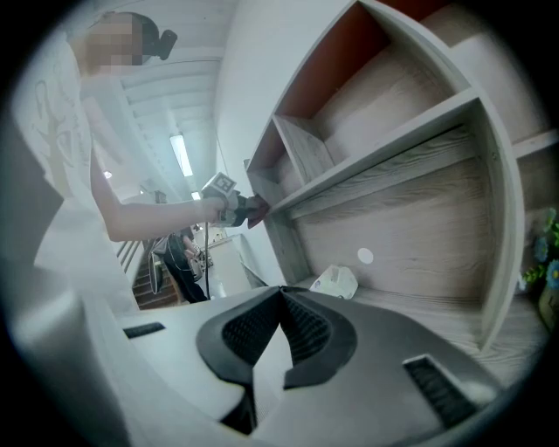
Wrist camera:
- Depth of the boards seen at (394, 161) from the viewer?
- Approx. 19.6 centimetres.
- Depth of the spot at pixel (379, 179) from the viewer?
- Approx. 23.9 centimetres.
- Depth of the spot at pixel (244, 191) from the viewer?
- Approx. 117.0 centimetres.
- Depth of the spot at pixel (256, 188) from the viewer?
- Approx. 56.9 centimetres.
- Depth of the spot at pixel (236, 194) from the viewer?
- Approx. 38.9 centimetres.
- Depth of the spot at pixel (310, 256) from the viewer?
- Approx. 55.6 centimetres.
